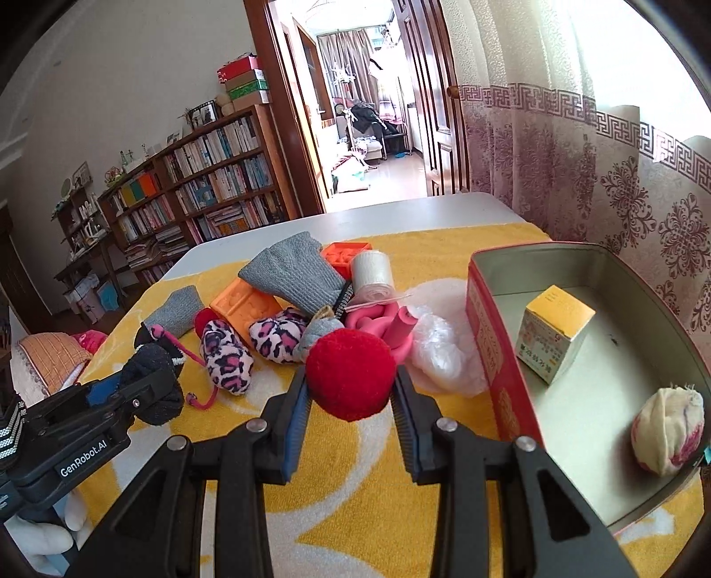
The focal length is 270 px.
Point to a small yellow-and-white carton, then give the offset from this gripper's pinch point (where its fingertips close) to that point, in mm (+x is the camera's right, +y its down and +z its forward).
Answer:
[556,334], offset (137, -16, 14)

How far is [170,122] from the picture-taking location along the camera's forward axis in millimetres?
1264

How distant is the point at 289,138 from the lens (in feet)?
4.723

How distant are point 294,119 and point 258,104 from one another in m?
0.268

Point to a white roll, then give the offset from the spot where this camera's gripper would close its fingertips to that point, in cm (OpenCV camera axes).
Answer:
(371, 269), offset (1.9, -6.8, 12.0)

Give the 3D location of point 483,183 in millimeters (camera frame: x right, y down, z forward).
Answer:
(393, -353, 676)

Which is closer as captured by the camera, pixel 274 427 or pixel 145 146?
pixel 274 427

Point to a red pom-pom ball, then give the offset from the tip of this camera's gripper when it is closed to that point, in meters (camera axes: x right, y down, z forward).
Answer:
(350,372), offset (-0.001, -0.009, -0.024)

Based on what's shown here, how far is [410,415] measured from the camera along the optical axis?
8.7 cm

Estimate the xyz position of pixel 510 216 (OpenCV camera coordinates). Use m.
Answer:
(0.294, -0.159, 0.418)

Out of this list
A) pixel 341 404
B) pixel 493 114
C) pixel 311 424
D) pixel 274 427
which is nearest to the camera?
pixel 274 427

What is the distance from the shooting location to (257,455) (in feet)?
0.221

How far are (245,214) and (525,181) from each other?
1632 millimetres

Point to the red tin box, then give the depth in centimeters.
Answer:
(489, 351), 18.1 centimeters

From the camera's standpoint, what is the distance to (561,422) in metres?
0.138

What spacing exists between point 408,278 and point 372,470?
0.225 m

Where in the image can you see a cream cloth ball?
(667, 436)

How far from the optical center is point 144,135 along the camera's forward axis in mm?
1303

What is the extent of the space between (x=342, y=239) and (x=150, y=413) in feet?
1.283

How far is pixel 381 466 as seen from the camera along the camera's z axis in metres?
0.157

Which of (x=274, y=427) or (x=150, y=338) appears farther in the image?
(x=150, y=338)

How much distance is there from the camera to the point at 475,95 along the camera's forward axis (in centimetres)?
51.6
